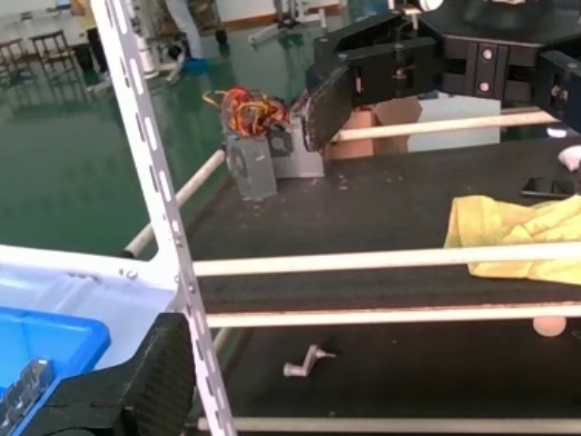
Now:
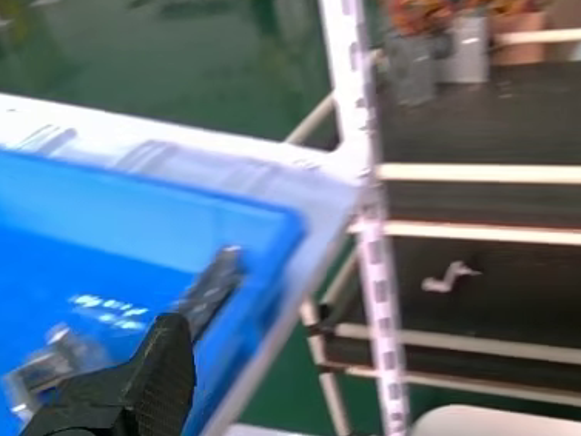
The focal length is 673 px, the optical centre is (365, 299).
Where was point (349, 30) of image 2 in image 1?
[146, 153]
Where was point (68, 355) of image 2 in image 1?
out of view
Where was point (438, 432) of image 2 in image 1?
out of view
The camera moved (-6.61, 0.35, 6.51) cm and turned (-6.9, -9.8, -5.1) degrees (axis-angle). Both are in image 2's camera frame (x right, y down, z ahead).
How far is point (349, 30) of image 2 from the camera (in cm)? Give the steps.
Match in image 1: (146, 153)
Lens distortion: small
Without the rotation = (146, 153) rotated by (6.9, 9.8, 5.1) degrees = (280, 59)
Shift in x = 280 - 349 = -69 px
Pixels from centre = 280 - 365 = -85 px
Depth = (focal length * move right - pixels from centre * move ahead) / shift = (673 * (-6.61) - (-85) * 6.51) / (-69) = (-4448.53 - (-553.35)) / (-69) = -3895.18 / (-69) = 56.5 cm
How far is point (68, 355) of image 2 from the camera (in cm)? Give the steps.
Match in image 1: out of view, so can't triangulate
Depth ≈ 41.7 cm
